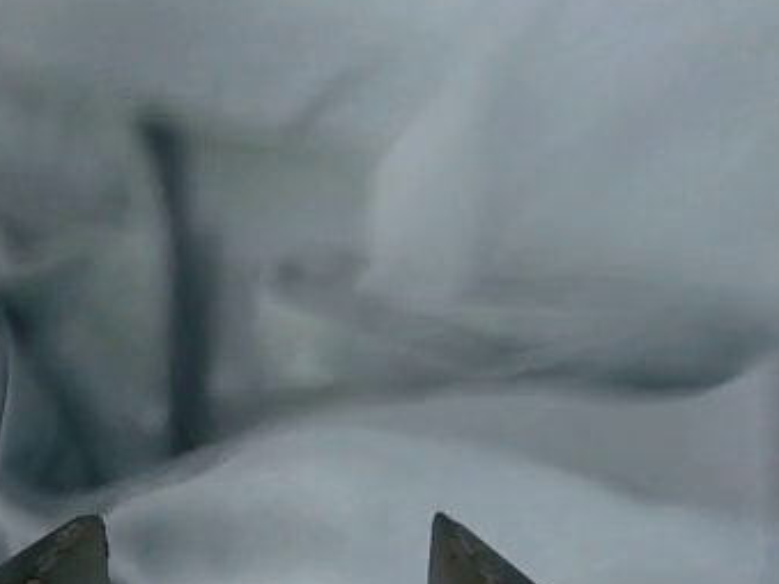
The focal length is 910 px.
Right now, the blue cloth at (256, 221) is 79 mm from the gripper tips.
